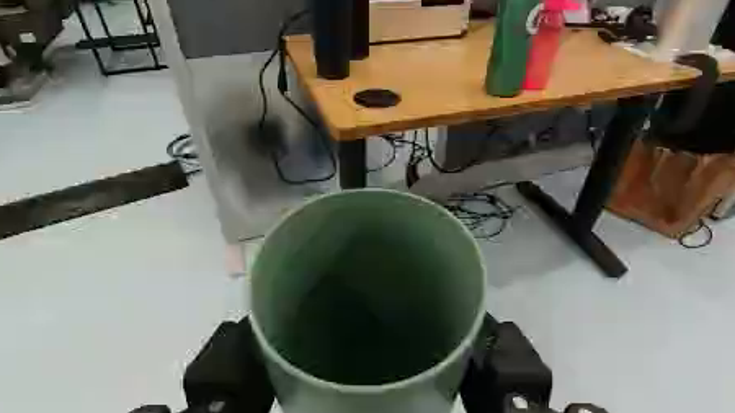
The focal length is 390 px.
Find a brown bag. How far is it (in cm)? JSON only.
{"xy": [668, 186], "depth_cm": 145.0}
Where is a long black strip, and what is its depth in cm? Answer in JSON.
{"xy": [13, 221], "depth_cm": 157.8}
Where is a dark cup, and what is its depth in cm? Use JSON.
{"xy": [330, 33], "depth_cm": 76.4}
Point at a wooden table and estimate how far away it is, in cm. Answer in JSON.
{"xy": [443, 77], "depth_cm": 84.8}
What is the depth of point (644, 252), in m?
1.451
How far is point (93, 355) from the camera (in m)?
1.113
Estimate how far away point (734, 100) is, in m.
1.348
